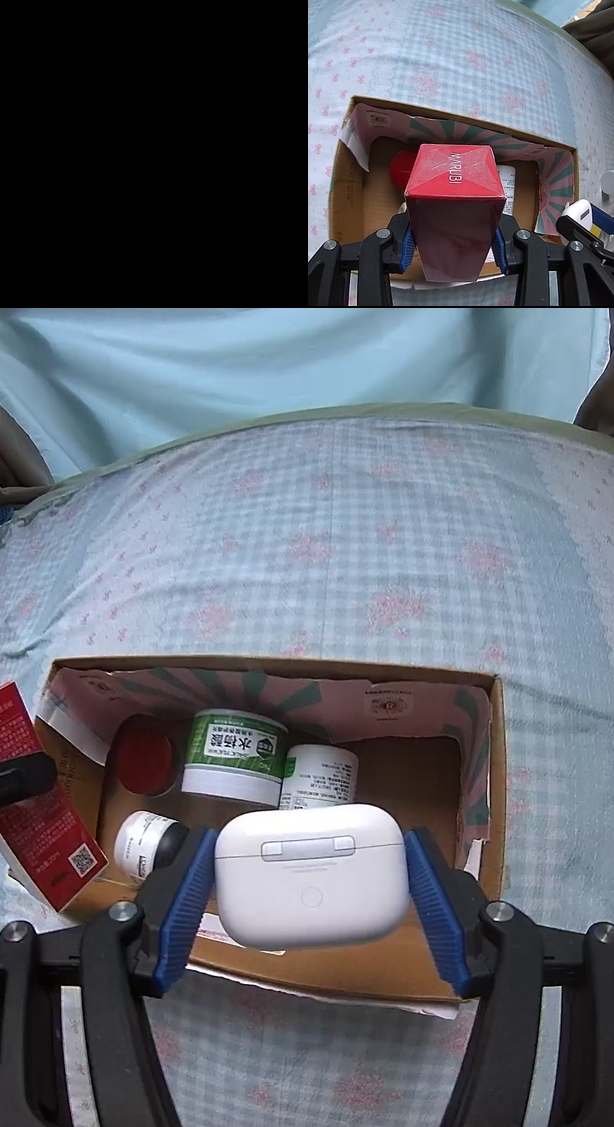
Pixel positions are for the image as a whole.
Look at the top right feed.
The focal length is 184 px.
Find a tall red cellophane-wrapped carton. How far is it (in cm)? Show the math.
Location: (454, 207)
Opposite edges: (407, 212), (501, 215)
Size in the image = √((501 − 407)² + (215 − 212)²) = 94 px
Physical size ≈ 4.3 cm
Distance from the camera = focal length × physical size ÷ size in the image = 184 × 4.3 ÷ 94 = 8.4 cm
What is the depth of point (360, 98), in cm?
15.7
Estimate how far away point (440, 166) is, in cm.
9.4
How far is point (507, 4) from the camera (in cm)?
41.5
